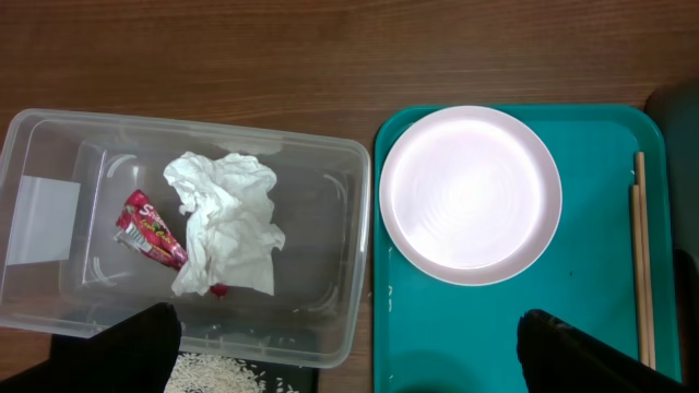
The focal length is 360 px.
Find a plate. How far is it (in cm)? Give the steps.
Location: (472, 197)
Edge pixels: (406, 131), (534, 260)
Apparent span = sqrt((534 - 406)**2 + (260 - 131)**2) = 182 px
Actual span ~ 18.8 cm
Distance from the camera = focal length * actual span / apparent span = 360 * 18.8 / 182 = 37.2 cm
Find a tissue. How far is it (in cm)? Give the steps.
Location: (222, 186)
Edge pixels: (223, 158), (225, 283)
Apparent span = sqrt((225 - 223)**2 + (283 - 158)**2) = 125 px
Actual span ~ 12.5 cm
Distance from the camera = focal length * actual span / apparent span = 360 * 12.5 / 125 = 36.0 cm
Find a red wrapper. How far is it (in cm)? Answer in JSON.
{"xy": [144, 235], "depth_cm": 35.2}
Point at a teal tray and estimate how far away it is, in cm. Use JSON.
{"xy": [445, 332], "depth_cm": 37.2}
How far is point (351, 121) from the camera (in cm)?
40.1
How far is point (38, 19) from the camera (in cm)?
42.9
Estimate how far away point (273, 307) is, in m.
0.38
